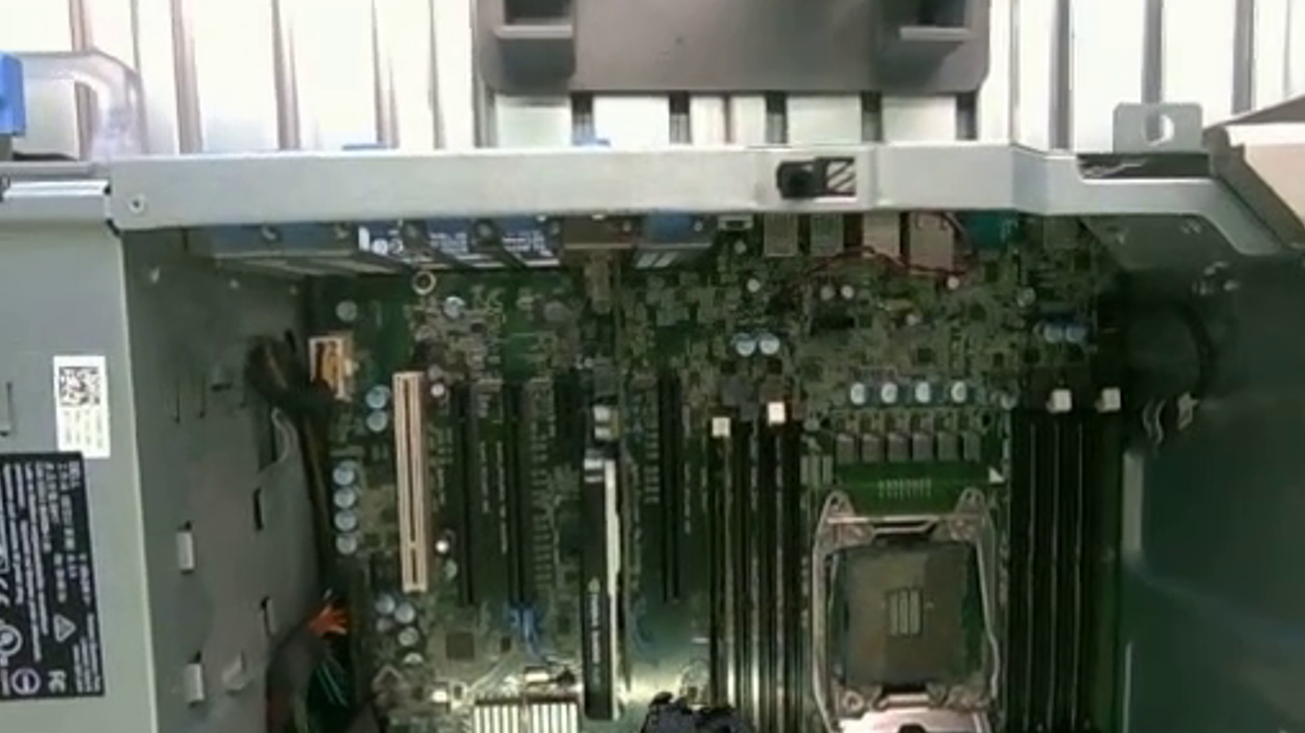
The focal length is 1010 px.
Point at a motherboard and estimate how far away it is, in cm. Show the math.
Pixel: (770, 470)
Edge pixels: (332, 520), (1114, 540)
Size in pixels = √((1114 − 332)² + (540 − 520)²) = 782 px
Real size ≈ 31.7 cm
Distance = focal length × real size / size in pixels = 1010 × 31.7 / 782 = 40.9 cm
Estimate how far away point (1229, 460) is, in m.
0.34
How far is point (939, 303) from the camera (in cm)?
40.4
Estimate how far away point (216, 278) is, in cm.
30.6
